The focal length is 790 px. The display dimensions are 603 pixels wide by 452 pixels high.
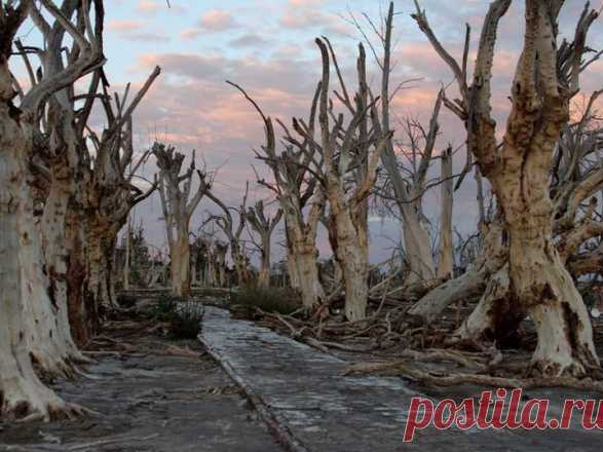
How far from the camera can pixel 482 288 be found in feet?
41.6

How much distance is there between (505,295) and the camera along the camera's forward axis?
10738mm

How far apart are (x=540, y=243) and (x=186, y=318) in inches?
297

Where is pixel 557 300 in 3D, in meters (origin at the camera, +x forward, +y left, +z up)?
(8.18, -2.64, -0.77)

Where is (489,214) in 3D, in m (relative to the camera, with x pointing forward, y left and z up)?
(22.05, -5.23, 0.33)

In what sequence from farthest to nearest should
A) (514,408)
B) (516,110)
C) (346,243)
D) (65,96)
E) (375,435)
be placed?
(346,243)
(65,96)
(516,110)
(514,408)
(375,435)

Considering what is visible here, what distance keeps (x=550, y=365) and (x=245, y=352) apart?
14.1ft

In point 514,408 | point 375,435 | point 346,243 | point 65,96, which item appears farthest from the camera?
point 346,243

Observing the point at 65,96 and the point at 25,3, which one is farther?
the point at 65,96

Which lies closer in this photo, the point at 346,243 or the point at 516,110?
the point at 516,110

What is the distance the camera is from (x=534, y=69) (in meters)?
7.87

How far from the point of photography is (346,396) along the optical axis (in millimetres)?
6964

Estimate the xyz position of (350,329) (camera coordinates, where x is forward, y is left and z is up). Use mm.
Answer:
(14273, -890, -1865)

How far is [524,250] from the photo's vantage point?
27.1ft

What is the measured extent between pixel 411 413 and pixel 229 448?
169 centimetres

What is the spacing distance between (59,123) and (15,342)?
16.0 feet

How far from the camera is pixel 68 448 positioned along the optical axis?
4990mm

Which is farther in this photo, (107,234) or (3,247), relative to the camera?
(107,234)

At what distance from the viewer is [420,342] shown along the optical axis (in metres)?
11.5

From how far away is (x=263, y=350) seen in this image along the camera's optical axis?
36.3ft

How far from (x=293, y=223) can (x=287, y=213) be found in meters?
0.33

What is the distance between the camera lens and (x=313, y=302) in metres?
18.6

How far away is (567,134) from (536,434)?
34.3ft
